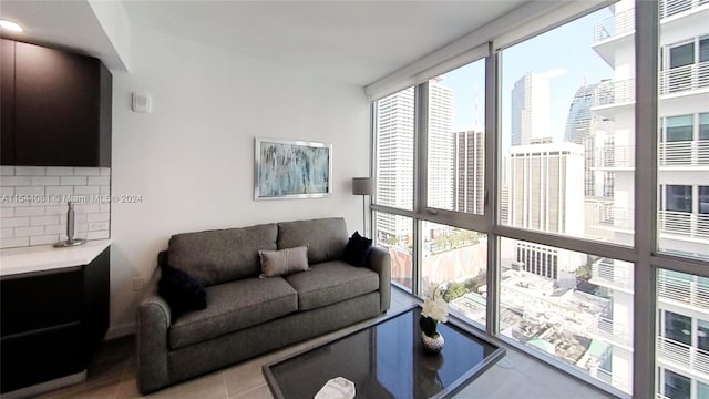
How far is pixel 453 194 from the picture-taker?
9.45 feet

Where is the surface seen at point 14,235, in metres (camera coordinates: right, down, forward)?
(-2.54, 0.27, 2.09)

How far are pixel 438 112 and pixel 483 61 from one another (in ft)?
2.24

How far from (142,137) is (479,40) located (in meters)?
3.09

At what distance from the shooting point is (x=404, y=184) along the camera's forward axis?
3518 mm

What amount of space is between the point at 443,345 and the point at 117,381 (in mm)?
2212

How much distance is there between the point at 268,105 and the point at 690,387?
3.88 m

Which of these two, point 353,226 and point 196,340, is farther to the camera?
point 353,226

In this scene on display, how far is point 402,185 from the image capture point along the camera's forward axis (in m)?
3.55

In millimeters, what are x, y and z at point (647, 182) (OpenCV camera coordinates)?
(1706, -100, 1631)

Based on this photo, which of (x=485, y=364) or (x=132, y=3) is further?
(x=132, y=3)

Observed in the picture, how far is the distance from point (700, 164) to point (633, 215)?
1.27 feet

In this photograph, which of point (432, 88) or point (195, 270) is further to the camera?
point (432, 88)

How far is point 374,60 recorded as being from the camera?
3094 millimetres

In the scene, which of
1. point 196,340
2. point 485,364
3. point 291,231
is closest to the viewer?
point 485,364

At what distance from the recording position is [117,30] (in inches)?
81.8

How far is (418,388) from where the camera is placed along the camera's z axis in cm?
141

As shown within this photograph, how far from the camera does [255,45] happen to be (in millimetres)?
2773

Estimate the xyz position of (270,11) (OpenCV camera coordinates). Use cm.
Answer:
(-66, -148, 221)

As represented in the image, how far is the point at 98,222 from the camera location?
2.38 metres

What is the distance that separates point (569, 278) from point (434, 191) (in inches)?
56.6

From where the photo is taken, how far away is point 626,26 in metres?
1.73

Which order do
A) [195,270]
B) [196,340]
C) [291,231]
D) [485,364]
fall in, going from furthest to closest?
[291,231] > [195,270] > [196,340] > [485,364]
